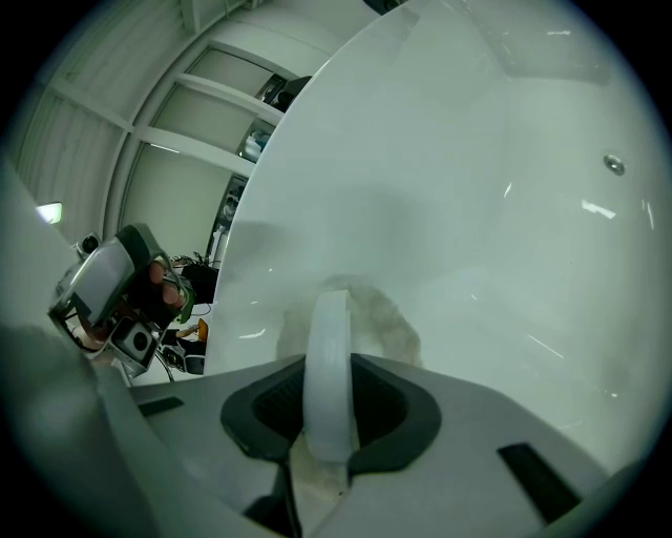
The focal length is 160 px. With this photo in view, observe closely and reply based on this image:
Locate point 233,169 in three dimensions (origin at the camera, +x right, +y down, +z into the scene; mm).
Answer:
(-1385, -1375, 1669)

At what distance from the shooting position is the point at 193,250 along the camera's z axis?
6.101ft

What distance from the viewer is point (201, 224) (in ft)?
5.95

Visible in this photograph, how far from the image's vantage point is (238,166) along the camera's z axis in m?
1.68

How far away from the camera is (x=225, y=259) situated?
16.1 cm

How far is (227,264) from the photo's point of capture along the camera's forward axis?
0.16 metres

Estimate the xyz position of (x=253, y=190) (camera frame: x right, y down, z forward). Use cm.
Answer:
(-9.0, -8.8, 14.7)

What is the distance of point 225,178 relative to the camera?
174.9 cm

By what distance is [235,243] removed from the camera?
15.9 centimetres

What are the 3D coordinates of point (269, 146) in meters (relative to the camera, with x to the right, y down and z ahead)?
(-0.074, -0.135, 0.136)

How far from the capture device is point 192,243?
1824 millimetres

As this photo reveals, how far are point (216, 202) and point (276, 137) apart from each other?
2.52 m

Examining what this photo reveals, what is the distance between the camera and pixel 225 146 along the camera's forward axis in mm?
1543
